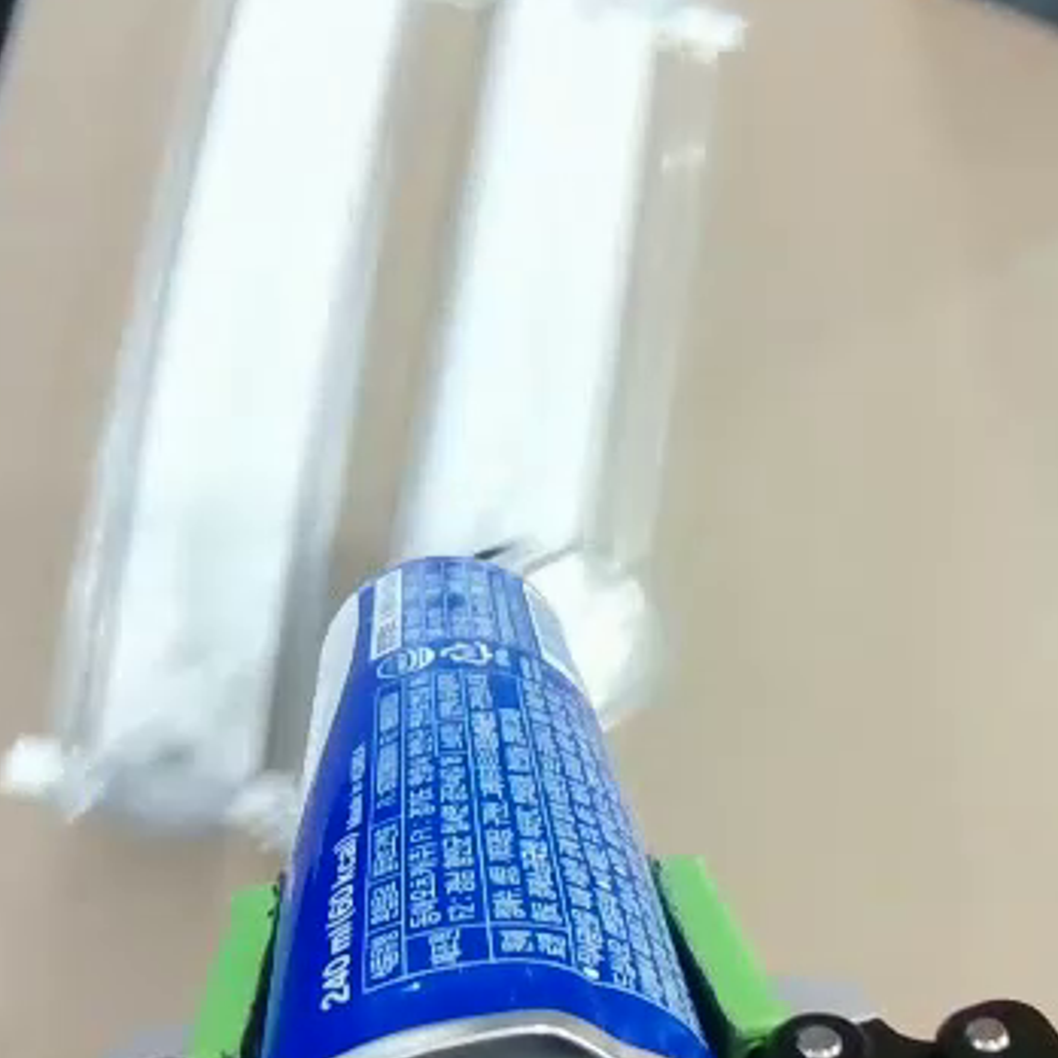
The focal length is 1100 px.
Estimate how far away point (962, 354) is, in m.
0.479
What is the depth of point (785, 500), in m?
0.468
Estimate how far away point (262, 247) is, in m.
0.429
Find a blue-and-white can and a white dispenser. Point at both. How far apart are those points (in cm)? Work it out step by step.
Blue-and-white can: pixel (484, 883), depth ≈ 11.5 cm
White dispenser: pixel (269, 335), depth ≈ 43.1 cm
Offset in the image plane ≈ 16.2 cm
Depth offset = 43.1 - 11.5 = 31.6 cm
Distance = √(offset in the image plane² + depth offset²) = √(16.2² + 31.6²) = 35.5 cm
